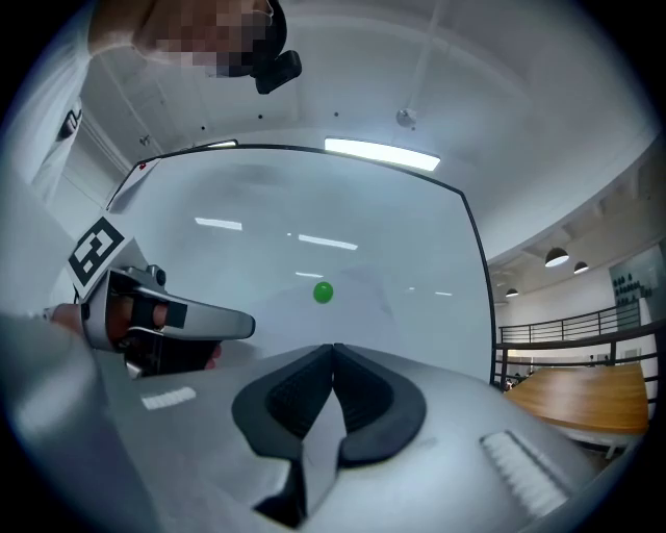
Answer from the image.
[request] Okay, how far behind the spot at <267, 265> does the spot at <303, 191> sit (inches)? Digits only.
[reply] 2.5
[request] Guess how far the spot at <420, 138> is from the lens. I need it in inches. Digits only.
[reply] 63.9
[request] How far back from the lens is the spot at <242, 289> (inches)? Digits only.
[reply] 8.8
